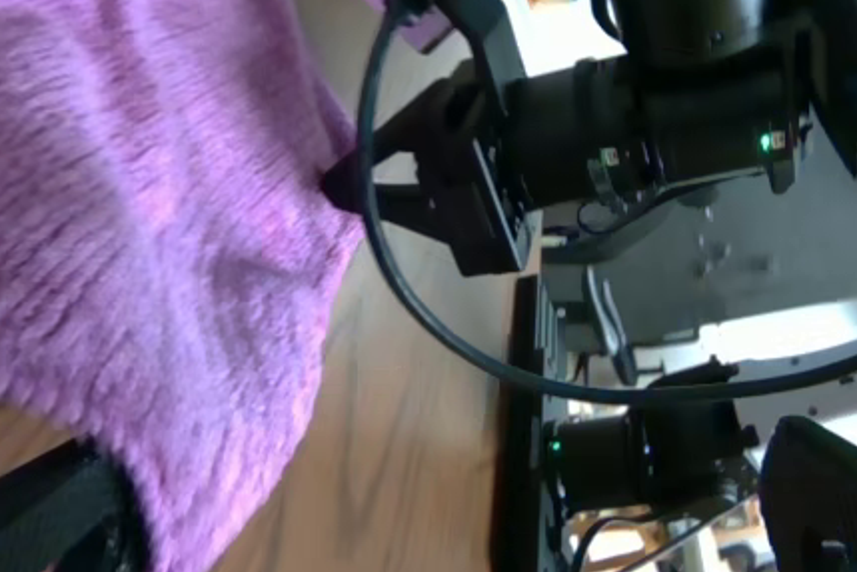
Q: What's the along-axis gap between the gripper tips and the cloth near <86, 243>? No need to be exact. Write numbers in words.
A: sixty-six millimetres
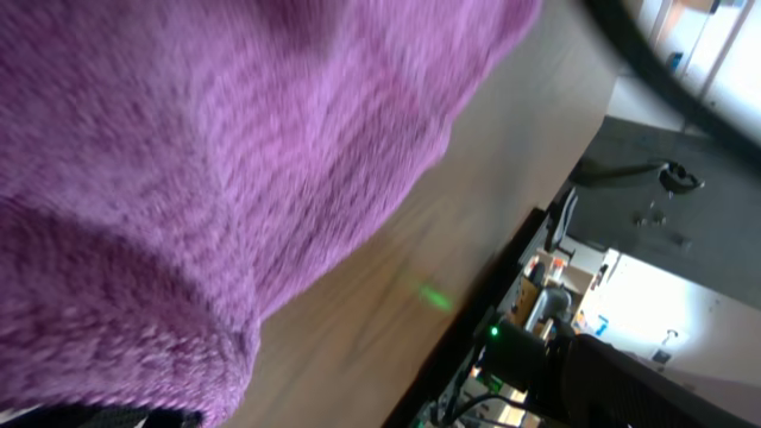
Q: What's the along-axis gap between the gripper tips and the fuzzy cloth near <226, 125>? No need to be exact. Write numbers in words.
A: thirty-eight millimetres
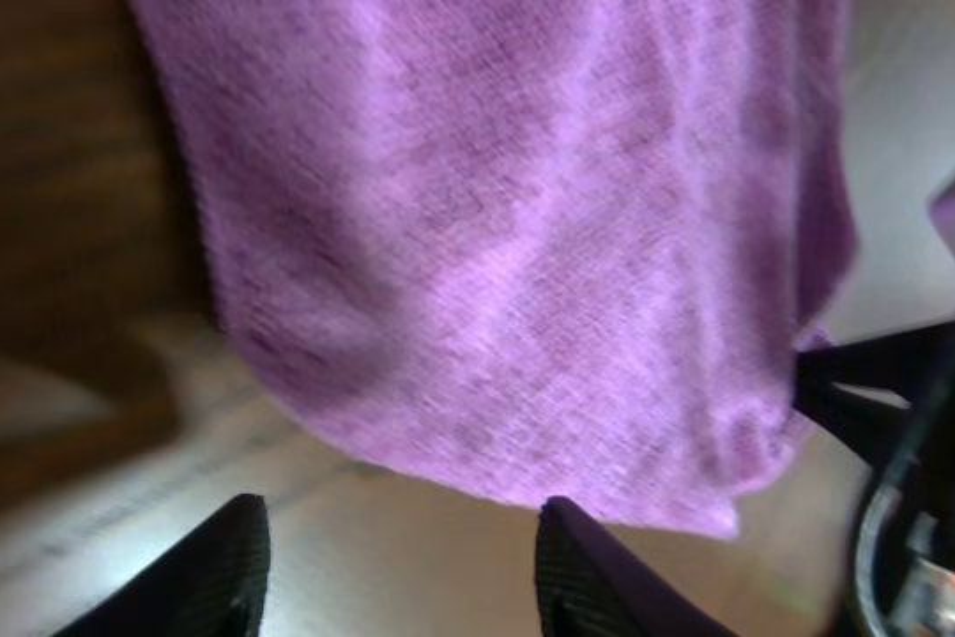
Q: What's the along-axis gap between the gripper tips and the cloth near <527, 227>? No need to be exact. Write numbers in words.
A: sixty-nine millimetres
